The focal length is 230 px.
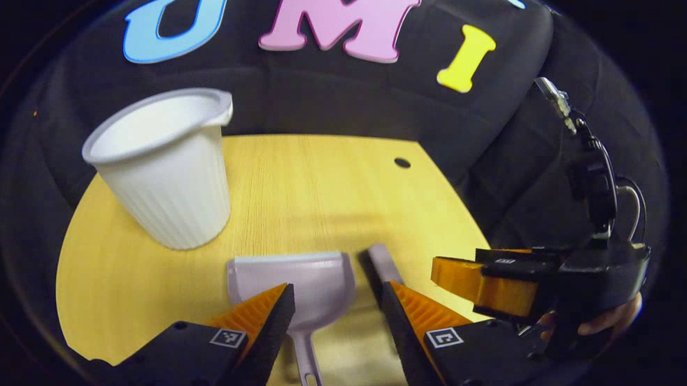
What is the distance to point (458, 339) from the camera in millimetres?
61

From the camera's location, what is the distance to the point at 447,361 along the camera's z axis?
0.159 ft

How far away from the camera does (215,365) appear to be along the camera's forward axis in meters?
0.043

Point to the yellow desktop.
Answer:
(321, 191)

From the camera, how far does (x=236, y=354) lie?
0.172ft

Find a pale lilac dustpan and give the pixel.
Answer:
(300, 291)

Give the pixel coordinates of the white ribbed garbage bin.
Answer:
(168,164)

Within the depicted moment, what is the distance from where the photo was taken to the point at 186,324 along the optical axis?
6.3cm
